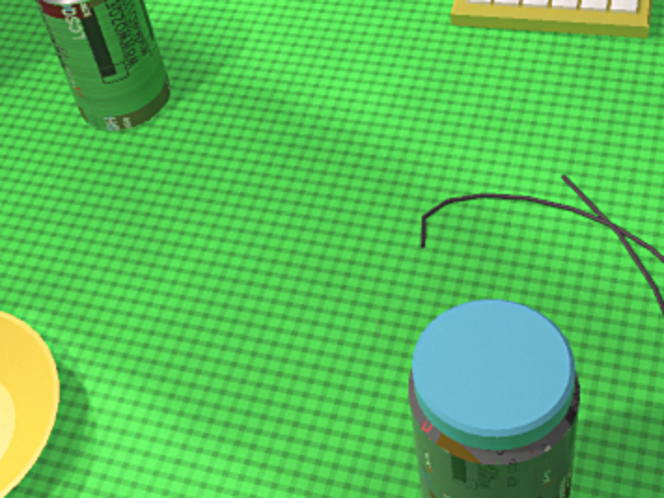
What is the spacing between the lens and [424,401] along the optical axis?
1.503 ft

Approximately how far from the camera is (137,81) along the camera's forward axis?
74.0 centimetres

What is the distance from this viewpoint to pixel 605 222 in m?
0.68

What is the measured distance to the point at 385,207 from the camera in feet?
2.31

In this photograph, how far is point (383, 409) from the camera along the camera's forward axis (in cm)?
62.2

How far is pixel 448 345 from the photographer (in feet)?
1.54
